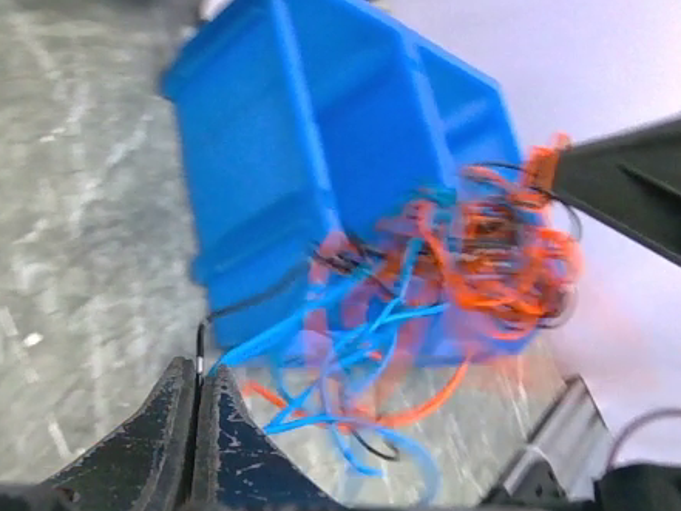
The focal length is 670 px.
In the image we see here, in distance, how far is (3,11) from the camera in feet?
1.23

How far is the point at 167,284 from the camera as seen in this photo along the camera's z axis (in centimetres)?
39.3

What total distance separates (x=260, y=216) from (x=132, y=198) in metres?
0.09

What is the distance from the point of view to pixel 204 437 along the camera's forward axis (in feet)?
0.31

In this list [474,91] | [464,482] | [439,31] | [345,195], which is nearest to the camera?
[345,195]

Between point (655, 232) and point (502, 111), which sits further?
point (502, 111)

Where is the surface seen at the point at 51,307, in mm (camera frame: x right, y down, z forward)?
(-149, 27, 326)

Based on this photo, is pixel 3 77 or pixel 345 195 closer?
pixel 3 77

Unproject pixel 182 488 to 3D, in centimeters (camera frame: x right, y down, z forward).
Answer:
(-1.9, 2.8, 7.8)

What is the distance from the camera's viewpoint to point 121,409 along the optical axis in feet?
1.10

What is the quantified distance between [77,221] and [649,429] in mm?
701

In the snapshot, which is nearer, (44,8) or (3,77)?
(3,77)

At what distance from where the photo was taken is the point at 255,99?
0.40m

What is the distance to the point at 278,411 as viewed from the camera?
1.394 ft

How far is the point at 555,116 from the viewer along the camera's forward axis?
784 millimetres

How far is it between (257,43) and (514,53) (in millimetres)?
469

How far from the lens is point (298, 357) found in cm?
38.9

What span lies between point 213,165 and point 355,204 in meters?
0.13

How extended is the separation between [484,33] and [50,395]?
65.9 cm

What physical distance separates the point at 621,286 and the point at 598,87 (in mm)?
216

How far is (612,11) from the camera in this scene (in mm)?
737

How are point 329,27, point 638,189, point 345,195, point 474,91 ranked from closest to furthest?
point 638,189 → point 329,27 → point 345,195 → point 474,91

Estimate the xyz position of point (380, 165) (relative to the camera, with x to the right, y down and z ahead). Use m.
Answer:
(0.027, -0.065, 0.504)
